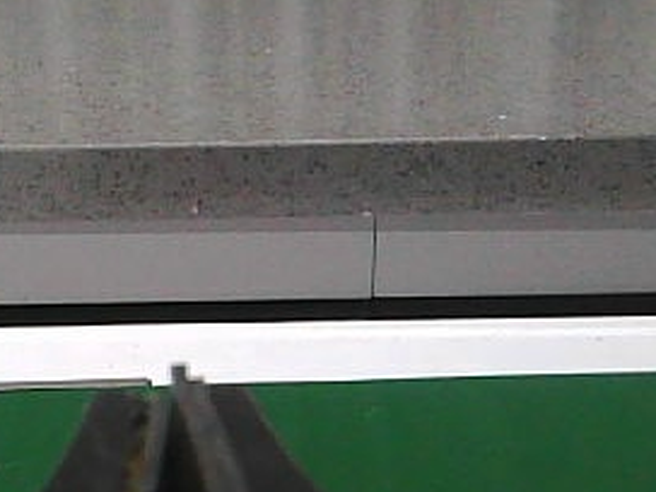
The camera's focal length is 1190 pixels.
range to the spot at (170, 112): 620 mm
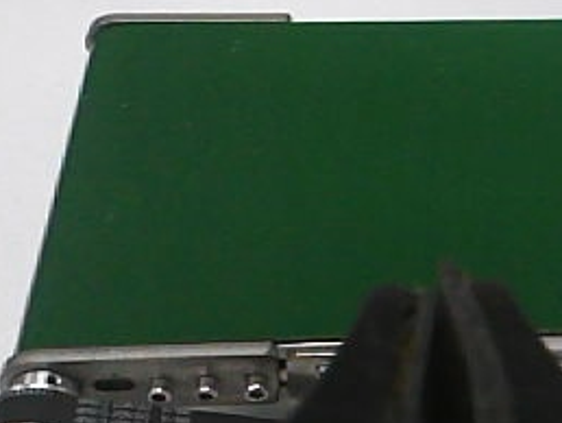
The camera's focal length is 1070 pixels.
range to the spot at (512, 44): 417 mm
